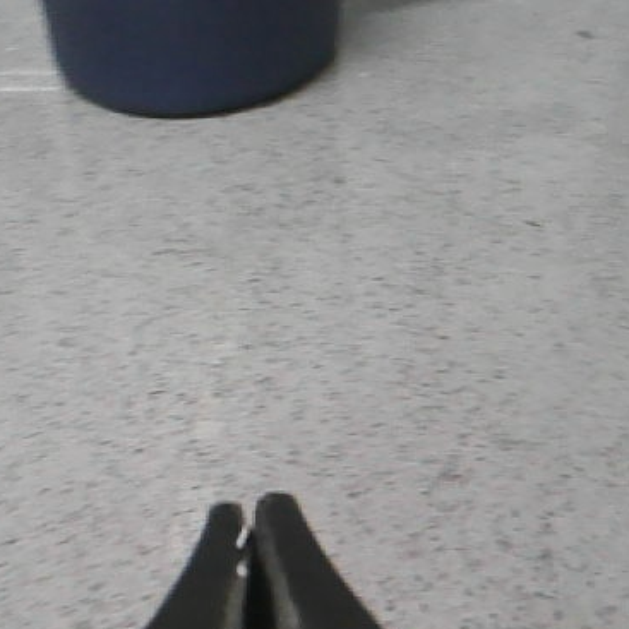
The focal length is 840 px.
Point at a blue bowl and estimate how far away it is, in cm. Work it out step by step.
Pixel: (185, 28)
Edges: (50, 29), (336, 29)
Span in the image = 336 − 50 = 286 px
Actual span ≈ 14.5 cm
Depth = focal length × actual span / span in the image = 840 × 14.5 / 286 = 42.6 cm
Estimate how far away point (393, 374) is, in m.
0.290
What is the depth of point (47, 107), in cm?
44.1
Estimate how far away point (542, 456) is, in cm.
26.2
